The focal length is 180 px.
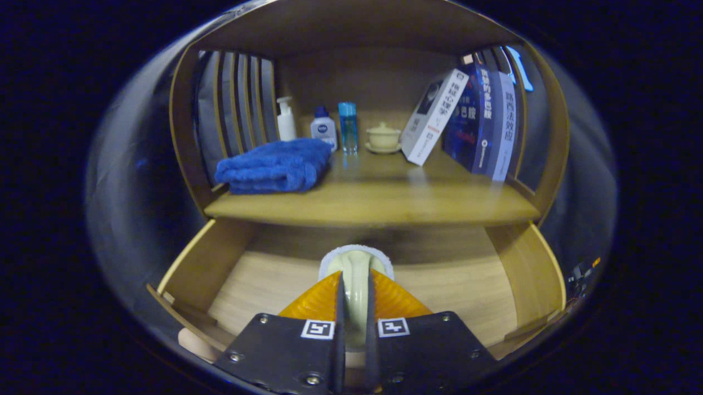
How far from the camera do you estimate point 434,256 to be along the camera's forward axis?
277mm

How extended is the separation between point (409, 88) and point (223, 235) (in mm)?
570

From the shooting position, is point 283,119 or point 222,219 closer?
point 222,219

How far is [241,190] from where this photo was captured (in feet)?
0.868

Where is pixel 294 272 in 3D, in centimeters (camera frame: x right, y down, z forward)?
(-9.6, 14.2, 26.9)

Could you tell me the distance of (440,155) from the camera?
1.324 ft

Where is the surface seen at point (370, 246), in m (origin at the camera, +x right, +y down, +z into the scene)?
(0.034, 0.100, 0.314)

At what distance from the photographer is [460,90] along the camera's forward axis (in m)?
0.232

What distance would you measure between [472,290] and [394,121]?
475mm

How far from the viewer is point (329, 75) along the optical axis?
38.4 centimetres

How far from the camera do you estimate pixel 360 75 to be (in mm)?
377

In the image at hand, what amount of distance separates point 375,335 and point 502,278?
306 mm

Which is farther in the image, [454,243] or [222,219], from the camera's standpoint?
[454,243]

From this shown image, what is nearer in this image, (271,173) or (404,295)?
(404,295)

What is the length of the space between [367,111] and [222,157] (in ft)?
1.225

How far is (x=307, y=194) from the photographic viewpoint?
0.255 metres

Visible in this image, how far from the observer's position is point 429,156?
39.6cm
